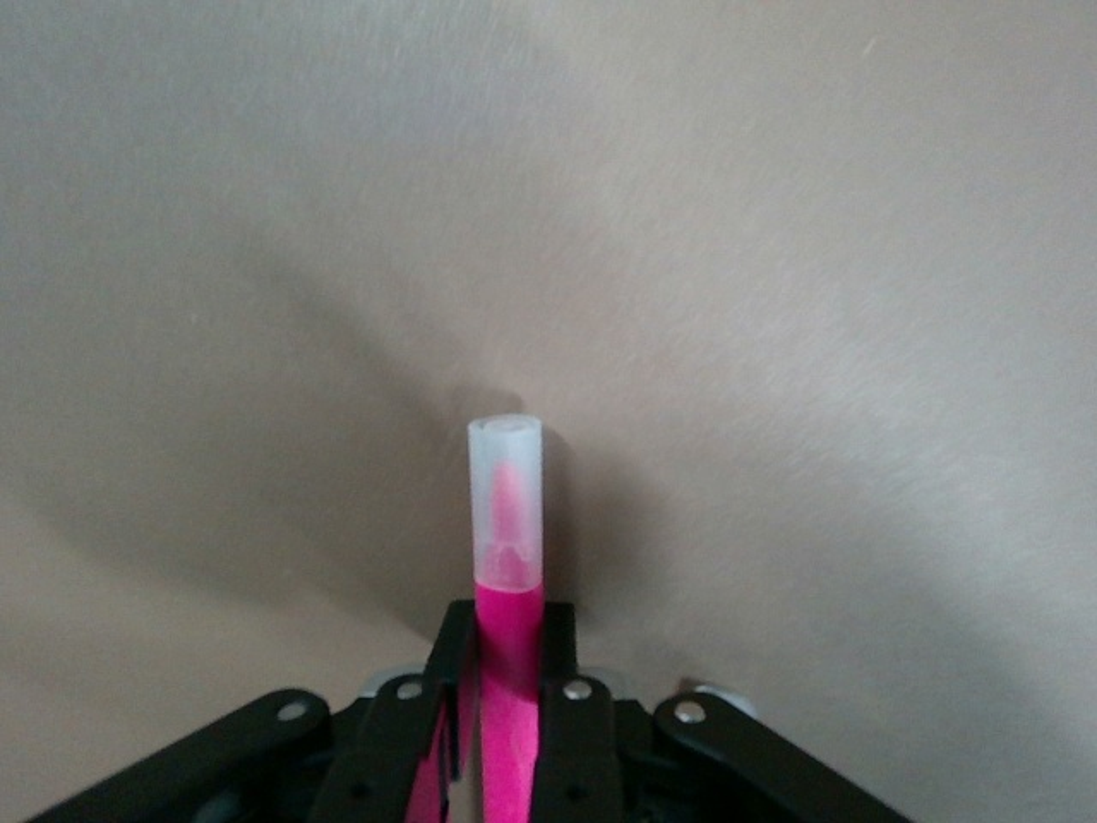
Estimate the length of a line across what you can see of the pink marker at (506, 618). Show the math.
True span ≈ 1.4 cm
Edges: (479, 619), (542, 618)
Span in pixels = √((542 - 479)² + (619 - 618)²) = 63 px
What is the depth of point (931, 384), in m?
0.148
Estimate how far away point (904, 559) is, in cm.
15.8
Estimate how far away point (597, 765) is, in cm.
9.1
